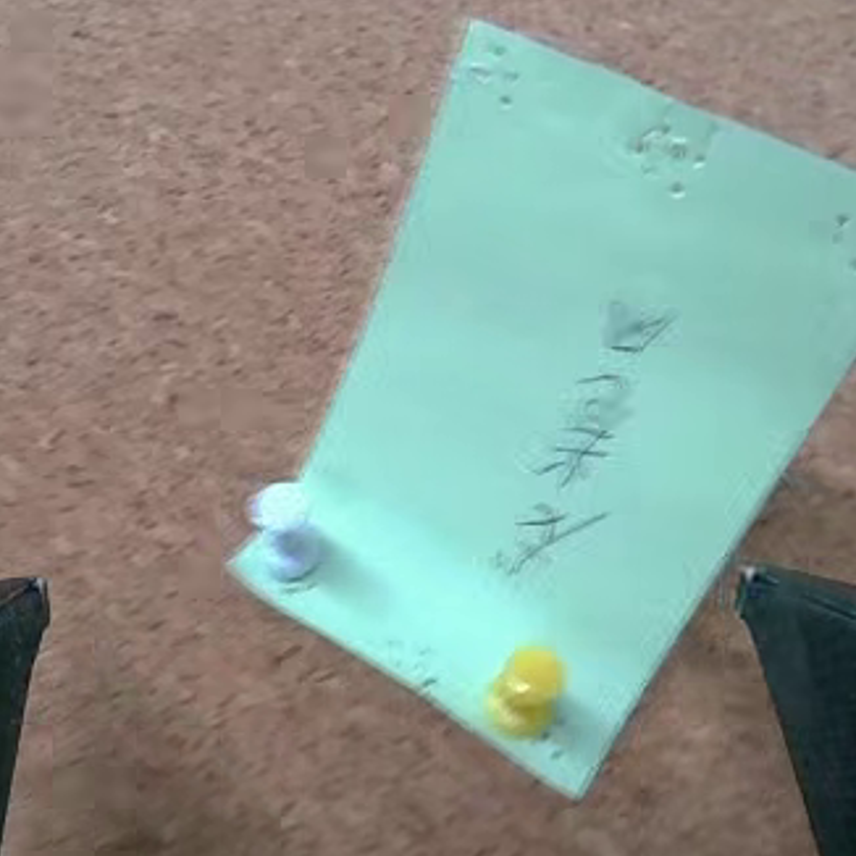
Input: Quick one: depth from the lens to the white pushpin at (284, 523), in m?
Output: Close to 0.122 m.
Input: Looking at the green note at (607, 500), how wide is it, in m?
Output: Somewhere near 0.054 m.
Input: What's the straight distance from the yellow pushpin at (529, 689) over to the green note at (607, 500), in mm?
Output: Around 26 mm.
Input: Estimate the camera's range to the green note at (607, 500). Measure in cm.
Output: The depth is 12.4 cm.
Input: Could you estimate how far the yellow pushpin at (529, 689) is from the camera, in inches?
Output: It's about 4.5 in away.
